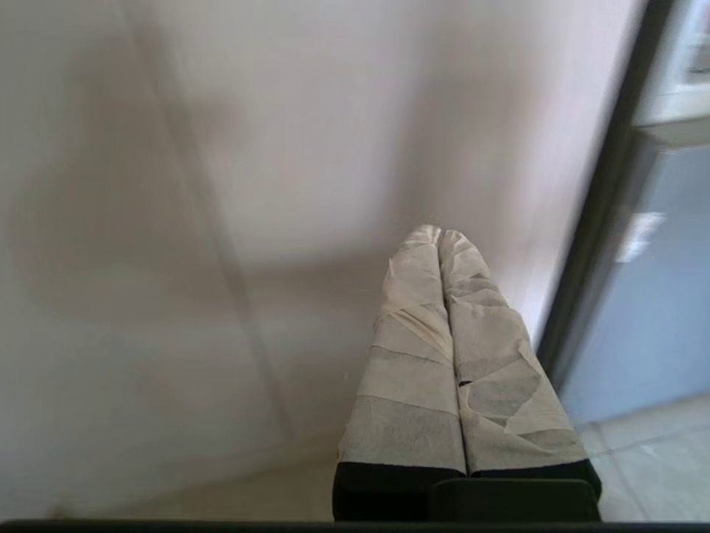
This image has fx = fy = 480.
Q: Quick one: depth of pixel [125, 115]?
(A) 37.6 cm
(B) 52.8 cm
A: B
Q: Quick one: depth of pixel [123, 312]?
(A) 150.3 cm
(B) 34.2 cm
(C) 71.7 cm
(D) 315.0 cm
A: C
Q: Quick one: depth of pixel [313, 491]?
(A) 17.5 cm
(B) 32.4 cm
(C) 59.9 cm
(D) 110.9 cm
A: D
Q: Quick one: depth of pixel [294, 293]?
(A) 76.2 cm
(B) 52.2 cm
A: A
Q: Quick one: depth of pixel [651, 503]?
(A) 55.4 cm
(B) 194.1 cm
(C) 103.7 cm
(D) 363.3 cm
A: C
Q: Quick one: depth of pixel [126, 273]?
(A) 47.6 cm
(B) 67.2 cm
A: B
